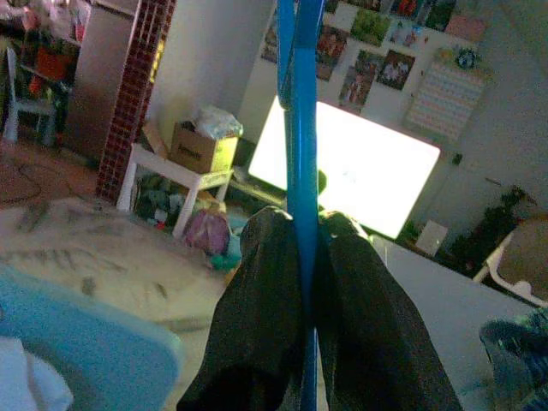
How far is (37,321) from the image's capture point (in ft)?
1.25

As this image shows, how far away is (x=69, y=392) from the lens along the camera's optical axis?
0.32 m

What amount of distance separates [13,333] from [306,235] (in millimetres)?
442

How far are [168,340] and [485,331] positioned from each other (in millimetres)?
358

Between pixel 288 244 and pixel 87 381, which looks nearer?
pixel 288 244

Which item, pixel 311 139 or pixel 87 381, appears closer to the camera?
pixel 311 139

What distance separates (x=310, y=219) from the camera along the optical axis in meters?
0.08

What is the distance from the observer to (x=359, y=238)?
77 millimetres

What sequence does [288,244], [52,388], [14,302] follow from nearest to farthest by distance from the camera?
[288,244] < [52,388] < [14,302]

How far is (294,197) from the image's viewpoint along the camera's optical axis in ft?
0.28

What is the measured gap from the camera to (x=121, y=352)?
1.257 ft

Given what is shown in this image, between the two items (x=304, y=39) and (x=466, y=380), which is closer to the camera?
(x=304, y=39)

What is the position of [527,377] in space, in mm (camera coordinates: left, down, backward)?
(-245, 170, -337)

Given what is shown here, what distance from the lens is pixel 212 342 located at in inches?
2.62

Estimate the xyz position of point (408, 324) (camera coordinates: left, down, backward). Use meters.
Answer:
(-0.025, 0.022, -0.063)

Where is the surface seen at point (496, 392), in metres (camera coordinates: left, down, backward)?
(-0.230, 0.198, -0.359)

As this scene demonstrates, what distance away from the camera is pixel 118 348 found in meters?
0.38

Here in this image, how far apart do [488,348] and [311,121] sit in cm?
41.0

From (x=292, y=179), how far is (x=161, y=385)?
1.262 feet

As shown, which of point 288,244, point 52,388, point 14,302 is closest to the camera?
point 288,244

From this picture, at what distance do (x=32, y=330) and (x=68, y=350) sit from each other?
0.144 ft

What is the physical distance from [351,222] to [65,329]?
0.41 m

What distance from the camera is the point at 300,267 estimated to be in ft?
0.25
